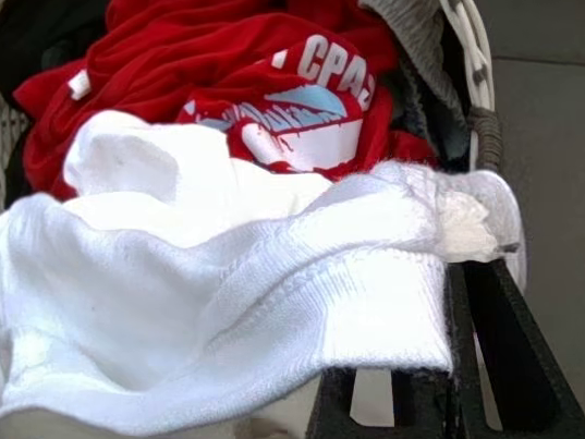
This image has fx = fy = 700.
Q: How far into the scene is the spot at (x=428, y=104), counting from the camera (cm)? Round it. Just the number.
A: 44
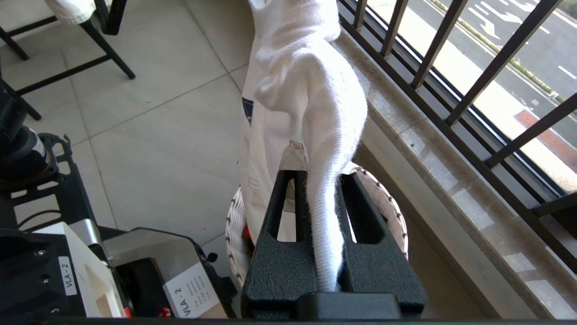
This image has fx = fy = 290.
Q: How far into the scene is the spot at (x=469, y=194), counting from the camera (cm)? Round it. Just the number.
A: 68
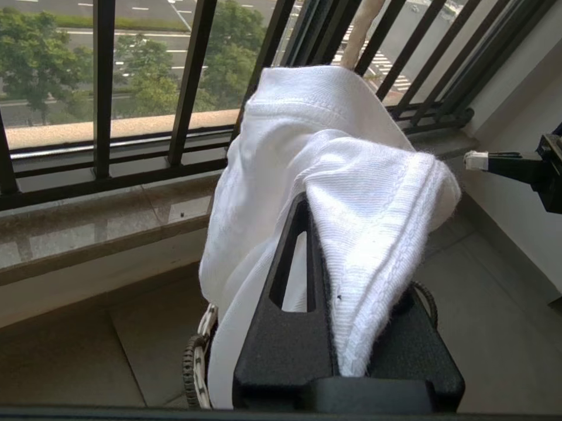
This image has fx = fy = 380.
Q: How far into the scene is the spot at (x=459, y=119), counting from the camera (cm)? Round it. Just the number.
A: 129
